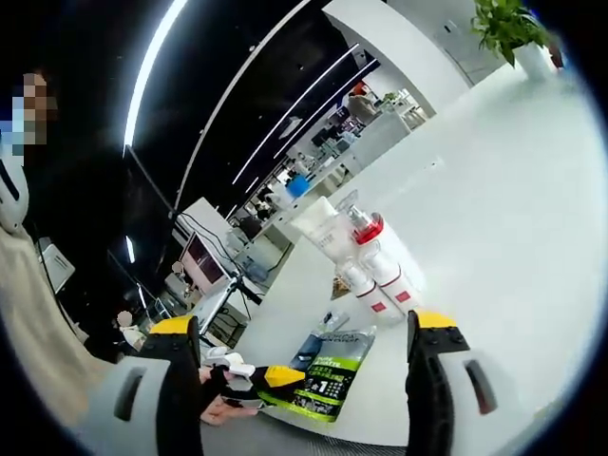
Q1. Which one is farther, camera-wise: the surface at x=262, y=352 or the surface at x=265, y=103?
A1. surface at x=265, y=103

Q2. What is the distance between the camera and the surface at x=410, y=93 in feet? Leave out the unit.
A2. 6.6

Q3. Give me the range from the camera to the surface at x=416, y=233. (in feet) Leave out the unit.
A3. 1.1

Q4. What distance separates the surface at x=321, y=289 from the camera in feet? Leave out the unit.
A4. 1.5

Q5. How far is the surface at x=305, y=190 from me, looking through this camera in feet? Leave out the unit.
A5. 9.7

